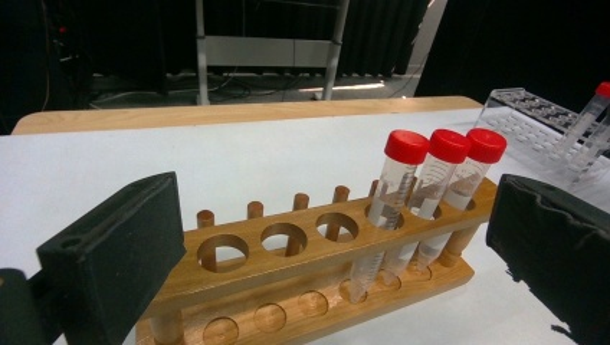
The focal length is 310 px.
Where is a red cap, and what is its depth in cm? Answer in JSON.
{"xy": [407, 144], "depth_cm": 15.2}
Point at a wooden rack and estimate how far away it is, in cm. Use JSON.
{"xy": [268, 296], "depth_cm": 20.4}
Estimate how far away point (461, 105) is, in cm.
64.9
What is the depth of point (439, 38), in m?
1.41
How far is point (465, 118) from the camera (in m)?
0.54
